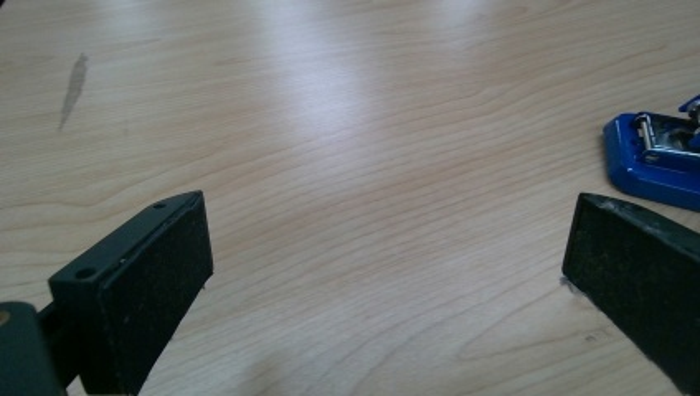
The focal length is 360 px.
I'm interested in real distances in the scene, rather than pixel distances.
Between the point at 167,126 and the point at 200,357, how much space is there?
0.133m

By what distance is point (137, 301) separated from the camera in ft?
0.211

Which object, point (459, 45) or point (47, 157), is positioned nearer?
point (47, 157)

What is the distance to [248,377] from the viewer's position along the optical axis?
0.115m

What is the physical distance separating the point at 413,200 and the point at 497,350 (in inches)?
2.75

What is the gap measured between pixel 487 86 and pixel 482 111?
0.028 m

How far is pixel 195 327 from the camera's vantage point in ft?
0.413

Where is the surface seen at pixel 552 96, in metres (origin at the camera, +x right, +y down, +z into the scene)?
(0.123, -0.062, 0.217)

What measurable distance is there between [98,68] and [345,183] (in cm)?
19.9

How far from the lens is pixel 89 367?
0.060 meters

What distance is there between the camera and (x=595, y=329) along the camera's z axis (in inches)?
4.92

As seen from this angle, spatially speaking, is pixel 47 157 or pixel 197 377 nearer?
pixel 197 377

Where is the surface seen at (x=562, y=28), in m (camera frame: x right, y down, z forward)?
(0.165, -0.132, 0.277)

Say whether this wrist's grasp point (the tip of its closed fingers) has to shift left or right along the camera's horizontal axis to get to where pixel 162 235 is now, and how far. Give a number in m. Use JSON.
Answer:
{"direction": "left", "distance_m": 0.048}

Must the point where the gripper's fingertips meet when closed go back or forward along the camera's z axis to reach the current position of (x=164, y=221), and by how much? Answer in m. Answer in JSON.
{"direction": "back", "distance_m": 0.036}

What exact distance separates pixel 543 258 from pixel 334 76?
16.1cm

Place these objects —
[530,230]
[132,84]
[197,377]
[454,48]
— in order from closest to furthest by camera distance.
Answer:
[197,377] → [530,230] → [132,84] → [454,48]

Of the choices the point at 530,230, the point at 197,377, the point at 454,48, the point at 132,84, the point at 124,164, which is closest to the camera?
the point at 197,377

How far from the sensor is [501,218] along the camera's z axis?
0.514 feet

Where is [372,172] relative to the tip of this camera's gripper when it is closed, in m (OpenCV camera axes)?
(0.001, -0.015, 0.064)

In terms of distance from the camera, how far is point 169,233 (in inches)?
2.94

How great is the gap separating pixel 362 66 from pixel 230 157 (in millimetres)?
112

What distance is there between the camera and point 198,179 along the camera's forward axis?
0.173 meters

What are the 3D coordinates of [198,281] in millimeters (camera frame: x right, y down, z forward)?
(-38, 21, 89)

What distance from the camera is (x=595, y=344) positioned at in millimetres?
122

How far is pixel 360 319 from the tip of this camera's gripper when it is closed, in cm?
4.5

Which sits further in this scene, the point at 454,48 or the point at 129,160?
the point at 454,48
